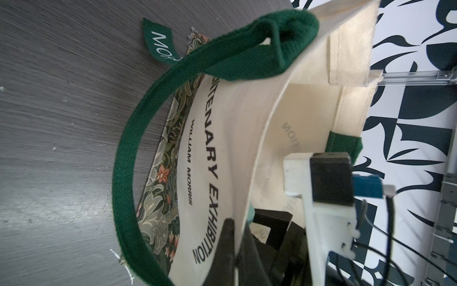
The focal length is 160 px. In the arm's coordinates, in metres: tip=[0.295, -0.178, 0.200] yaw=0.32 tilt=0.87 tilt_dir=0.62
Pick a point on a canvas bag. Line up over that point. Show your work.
Canvas bag: at (327, 80)
Going straight down, the gripper lands at: (210, 215)
Gap right in the image ≈ 0.135 m
Gap up in the image ≈ 0.086 m
Image right, in the arm's axes = (cos(yaw), sin(yaw)) = (cos(0.32), sin(0.32)) = (0.949, 0.315)
Image up, in the arm's axes = (-sin(yaw), cos(yaw)) = (-0.315, 0.949)
Move = gap right × image right + gap up × image up = 0.135 × (0.949, 0.315) + 0.086 × (-0.315, 0.949) = (0.101, 0.124) m
Goal = tip + move = (0.295, -0.178) + (0.101, 0.124) = (0.396, -0.054) m
Length of the move = √(0.101² + 0.124²) = 0.160 m
Lined up before the move (within 0.02 m)? 0.160 ≥ 0.02, so no
